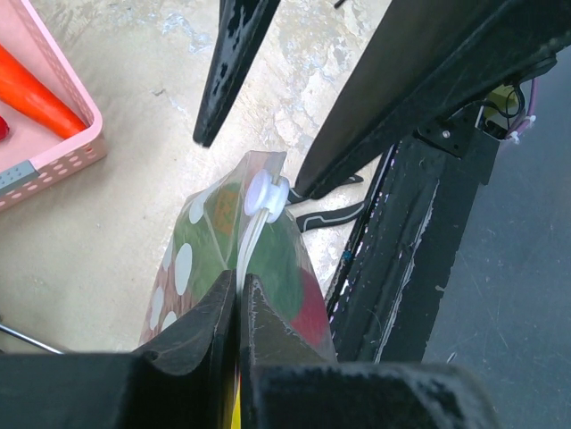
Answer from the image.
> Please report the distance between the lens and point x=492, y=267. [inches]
18 inches.
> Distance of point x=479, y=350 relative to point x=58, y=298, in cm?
44 centimeters.
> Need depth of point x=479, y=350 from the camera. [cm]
44 centimeters.
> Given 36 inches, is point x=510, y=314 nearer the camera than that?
Yep.
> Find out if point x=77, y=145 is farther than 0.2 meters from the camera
Yep.
